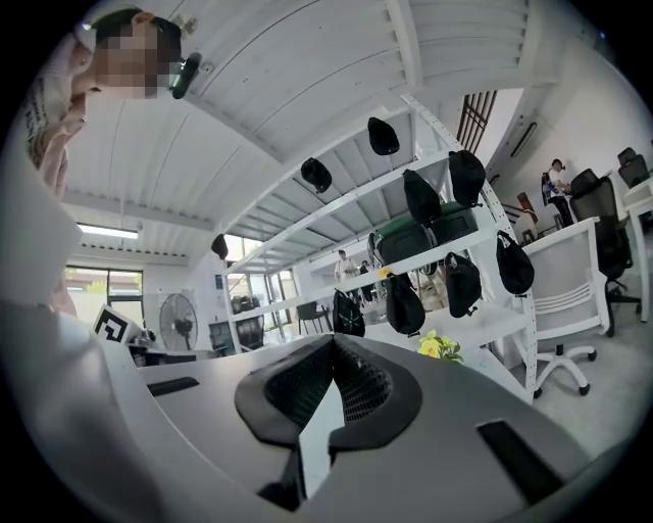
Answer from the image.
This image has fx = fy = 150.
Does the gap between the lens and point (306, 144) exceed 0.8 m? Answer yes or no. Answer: Yes
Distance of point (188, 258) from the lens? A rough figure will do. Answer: Approx. 3.3 m
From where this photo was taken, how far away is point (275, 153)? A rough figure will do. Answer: Approx. 1.7 m
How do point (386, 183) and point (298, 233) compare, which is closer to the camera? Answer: Point (386, 183)
